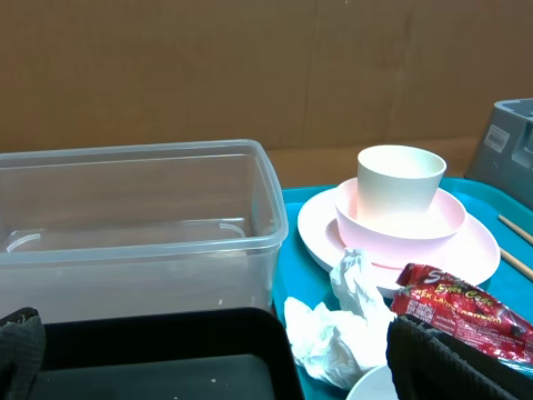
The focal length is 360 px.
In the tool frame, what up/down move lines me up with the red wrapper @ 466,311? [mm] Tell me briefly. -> Shift 119mm down.
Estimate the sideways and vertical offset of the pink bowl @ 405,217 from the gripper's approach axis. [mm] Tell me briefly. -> The gripper should go 173mm to the right and 86mm down.
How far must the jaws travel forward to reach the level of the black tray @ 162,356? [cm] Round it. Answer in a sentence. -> To be level with the black tray @ 162,356, the gripper must still advance 12cm.
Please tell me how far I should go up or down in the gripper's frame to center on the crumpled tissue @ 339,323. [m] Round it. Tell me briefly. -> It's 0.11m down in the gripper's frame.
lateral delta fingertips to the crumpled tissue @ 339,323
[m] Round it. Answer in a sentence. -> The off-center distance of the crumpled tissue @ 339,323 from the gripper centerline is 0.08m to the right.
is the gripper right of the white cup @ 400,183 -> nope
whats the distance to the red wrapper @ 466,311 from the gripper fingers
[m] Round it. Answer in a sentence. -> The Euclidean distance from the gripper fingertips to the red wrapper @ 466,311 is 0.26m.
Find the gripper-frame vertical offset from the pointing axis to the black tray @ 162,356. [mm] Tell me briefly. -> You'd move 152mm down.
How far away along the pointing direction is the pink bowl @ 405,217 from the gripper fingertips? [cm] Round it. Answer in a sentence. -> In the gripper's forward direction, the gap from the tips to the pink bowl @ 405,217 measures 22cm.
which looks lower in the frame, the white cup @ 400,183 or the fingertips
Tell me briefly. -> The fingertips are lower in the frame.
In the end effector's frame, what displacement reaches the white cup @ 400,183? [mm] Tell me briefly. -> It's 161mm to the right, 53mm down and 221mm forward.
